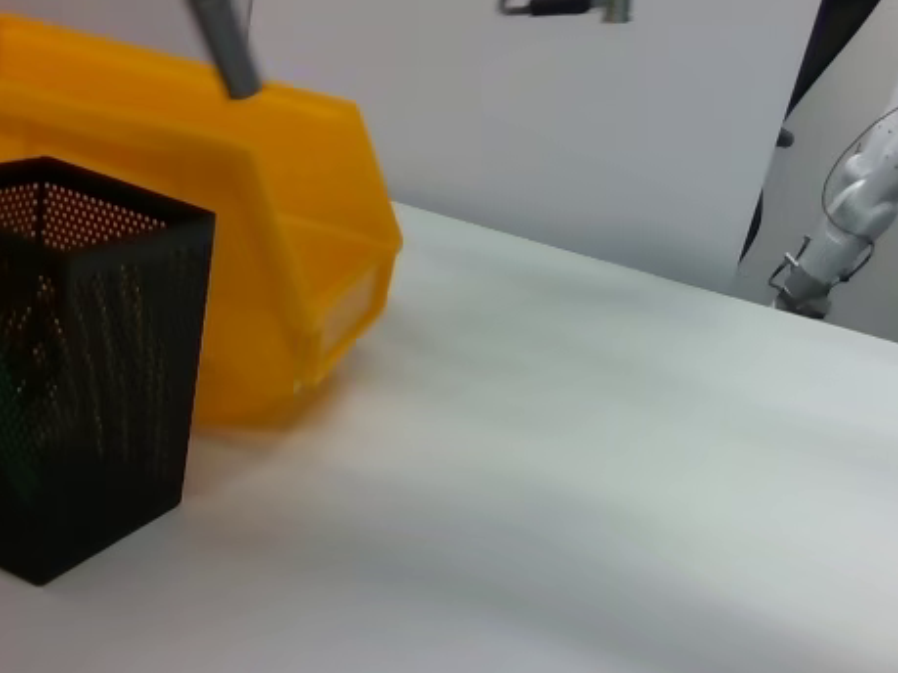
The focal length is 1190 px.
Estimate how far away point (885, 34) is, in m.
2.425
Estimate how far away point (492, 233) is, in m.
0.868
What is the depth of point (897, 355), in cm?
78.6
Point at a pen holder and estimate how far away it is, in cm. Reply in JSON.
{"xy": [40, 306], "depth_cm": 34.1}
